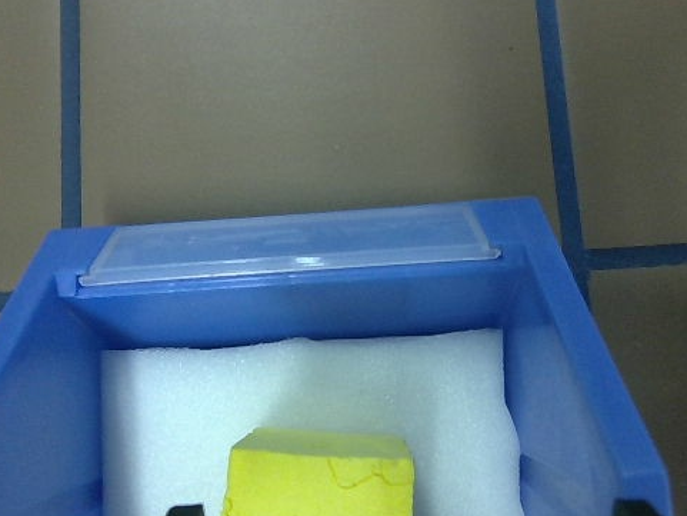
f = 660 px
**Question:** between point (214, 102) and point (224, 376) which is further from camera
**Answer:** Between point (214, 102) and point (224, 376), the object deeper in the scene is point (214, 102).

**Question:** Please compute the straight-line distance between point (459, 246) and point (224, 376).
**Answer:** A string stretched from point (459, 246) to point (224, 376) would measure 11.2 cm.

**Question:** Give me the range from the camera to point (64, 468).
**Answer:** Point (64, 468) has a depth from the camera of 24.6 cm.

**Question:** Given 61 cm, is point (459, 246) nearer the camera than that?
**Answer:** Yes

